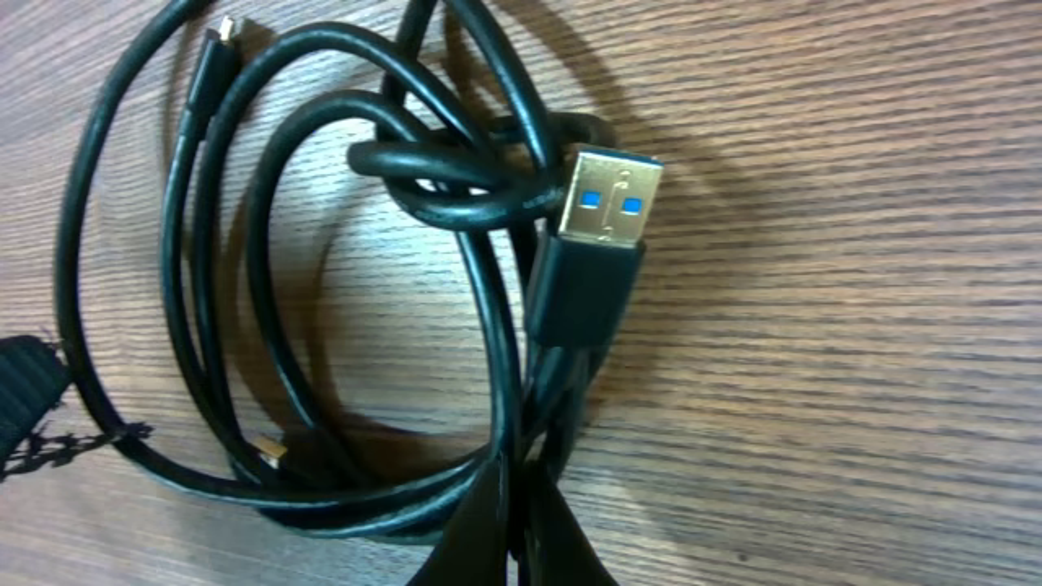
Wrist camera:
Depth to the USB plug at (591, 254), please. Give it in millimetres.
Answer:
I'd say 77 mm.
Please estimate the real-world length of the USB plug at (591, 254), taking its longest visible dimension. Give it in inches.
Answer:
close to 1.2 in
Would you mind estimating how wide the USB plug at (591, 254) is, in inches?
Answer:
Around 0.6 in across.
